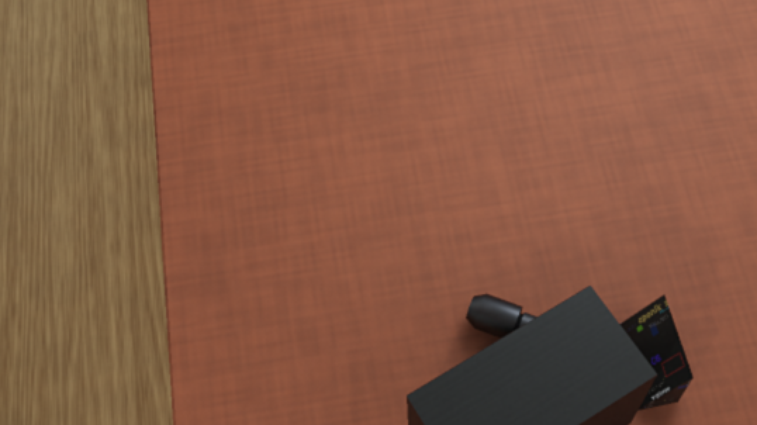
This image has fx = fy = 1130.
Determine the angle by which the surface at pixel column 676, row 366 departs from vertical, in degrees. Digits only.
31
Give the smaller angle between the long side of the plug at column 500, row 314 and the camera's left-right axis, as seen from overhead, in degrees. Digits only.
23
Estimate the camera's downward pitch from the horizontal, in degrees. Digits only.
63
